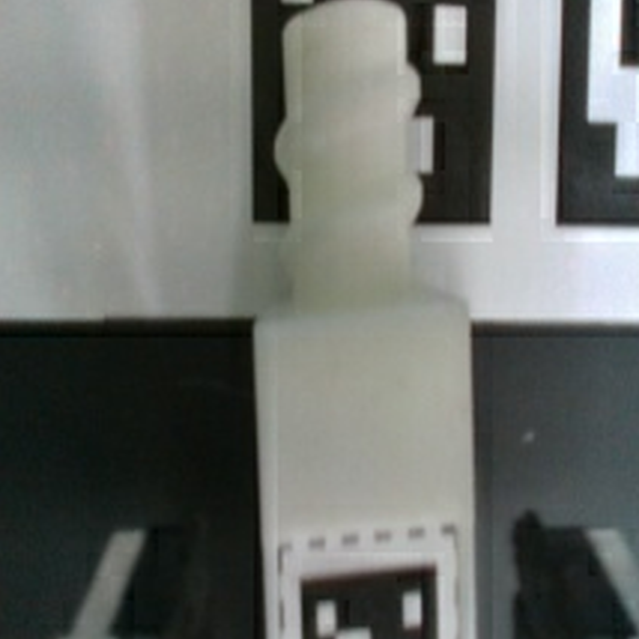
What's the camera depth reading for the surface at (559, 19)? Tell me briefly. Somewhere near 0.089m.
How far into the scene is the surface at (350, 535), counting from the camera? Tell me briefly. 0.066m from the camera.
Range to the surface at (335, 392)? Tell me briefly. Somewhere near 0.064m.
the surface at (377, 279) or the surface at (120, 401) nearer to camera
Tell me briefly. The surface at (377, 279).
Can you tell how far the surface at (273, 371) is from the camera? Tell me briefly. The depth is 0.064m.
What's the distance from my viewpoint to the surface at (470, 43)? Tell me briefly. The depth is 0.089m.
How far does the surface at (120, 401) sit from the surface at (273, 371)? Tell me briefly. Somewhere around 0.044m.
